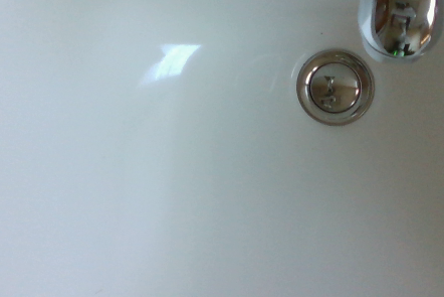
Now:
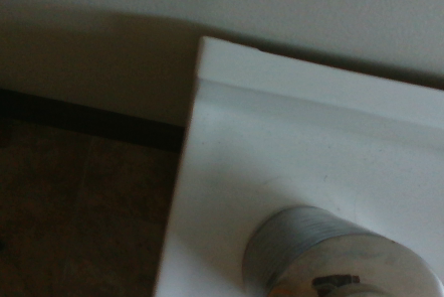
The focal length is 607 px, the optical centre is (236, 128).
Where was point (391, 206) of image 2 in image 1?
out of view
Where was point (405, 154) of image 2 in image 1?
out of view
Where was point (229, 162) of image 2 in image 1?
out of view
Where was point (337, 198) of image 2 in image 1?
out of view
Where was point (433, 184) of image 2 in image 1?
out of view
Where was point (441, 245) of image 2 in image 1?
out of view
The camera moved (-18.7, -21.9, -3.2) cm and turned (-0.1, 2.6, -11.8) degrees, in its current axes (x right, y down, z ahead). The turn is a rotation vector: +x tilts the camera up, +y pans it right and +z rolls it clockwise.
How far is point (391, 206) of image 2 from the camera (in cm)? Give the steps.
Match in image 1: out of view, so can't triangulate
Depth ≈ 31.9 cm
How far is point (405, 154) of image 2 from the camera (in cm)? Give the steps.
Match in image 1: out of view, so can't triangulate
Depth ≈ 32.0 cm
